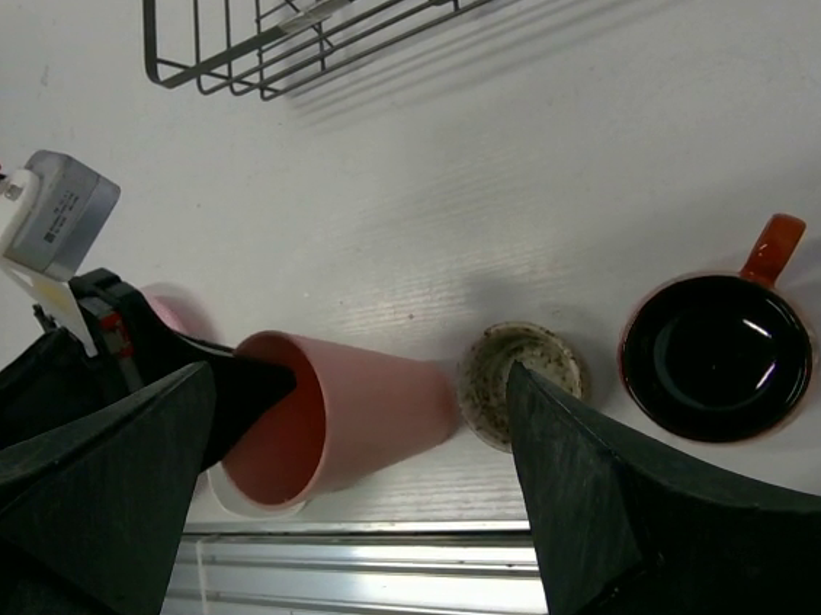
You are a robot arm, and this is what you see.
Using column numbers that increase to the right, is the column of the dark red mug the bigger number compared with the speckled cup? yes
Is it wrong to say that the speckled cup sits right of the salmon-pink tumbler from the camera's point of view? no
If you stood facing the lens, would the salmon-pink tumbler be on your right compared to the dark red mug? yes
